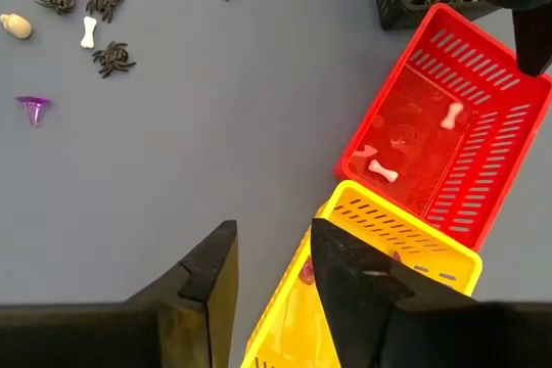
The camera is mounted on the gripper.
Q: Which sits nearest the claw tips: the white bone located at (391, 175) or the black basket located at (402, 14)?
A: The white bone is the closer one.
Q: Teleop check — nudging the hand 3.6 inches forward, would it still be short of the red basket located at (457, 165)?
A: yes
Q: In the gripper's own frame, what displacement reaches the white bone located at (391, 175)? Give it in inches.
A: In the end effector's own frame, reaching the white bone located at (391, 175) takes a move of 4.5 inches to the right, 1.4 inches down and 6.5 inches forward.
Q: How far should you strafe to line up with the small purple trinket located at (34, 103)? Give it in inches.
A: Roughly 6.7 inches to the left.
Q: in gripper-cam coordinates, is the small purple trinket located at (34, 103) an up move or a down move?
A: The answer is up.
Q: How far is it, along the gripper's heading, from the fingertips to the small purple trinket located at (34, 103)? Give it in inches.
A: 6.4 inches along the approach axis.
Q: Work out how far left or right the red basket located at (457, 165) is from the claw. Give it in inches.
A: It's 6.9 inches to the right.
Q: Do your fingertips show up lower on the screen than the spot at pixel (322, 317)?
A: No.
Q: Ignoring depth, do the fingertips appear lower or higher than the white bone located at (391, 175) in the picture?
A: The fingertips are lower in the picture.
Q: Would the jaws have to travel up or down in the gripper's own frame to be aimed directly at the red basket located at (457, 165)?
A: To aim directly at the red basket located at (457, 165), the end effector must shift, in its own frame, down.
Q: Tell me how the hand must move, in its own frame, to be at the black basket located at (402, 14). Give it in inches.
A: Go 4.6 inches to the right, 3.5 inches up and 7.6 inches forward.
